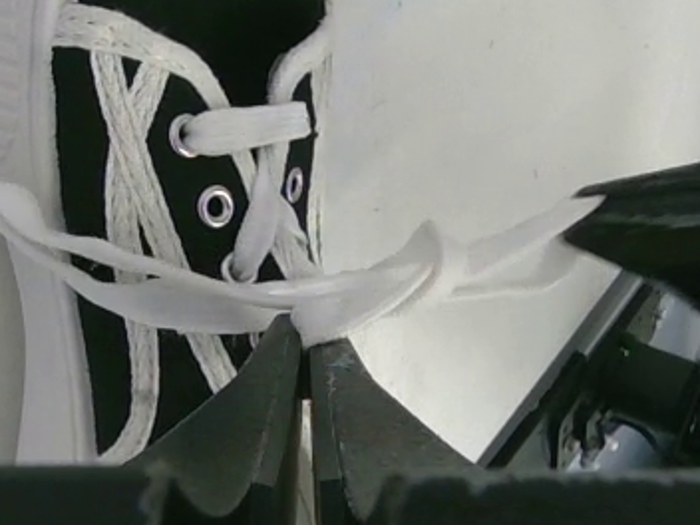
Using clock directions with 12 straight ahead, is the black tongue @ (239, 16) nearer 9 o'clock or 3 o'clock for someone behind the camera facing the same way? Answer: 9 o'clock.
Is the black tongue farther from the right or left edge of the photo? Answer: Right.
